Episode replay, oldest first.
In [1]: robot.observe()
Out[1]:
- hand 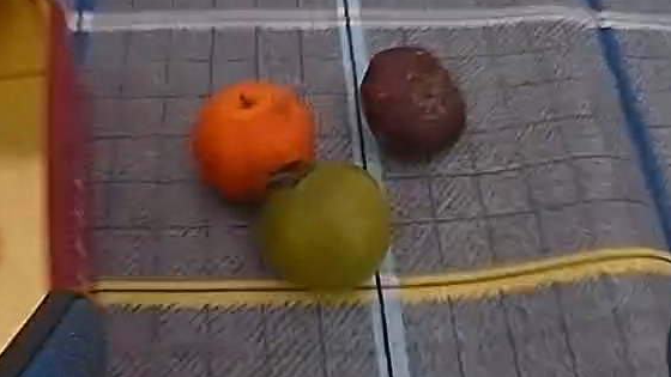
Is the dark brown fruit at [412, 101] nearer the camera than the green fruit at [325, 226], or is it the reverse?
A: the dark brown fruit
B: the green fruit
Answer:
B
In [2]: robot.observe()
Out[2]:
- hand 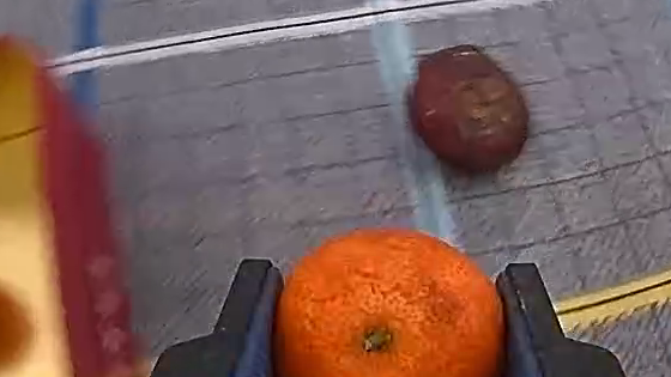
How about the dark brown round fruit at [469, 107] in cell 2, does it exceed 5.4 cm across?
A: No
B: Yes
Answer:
A
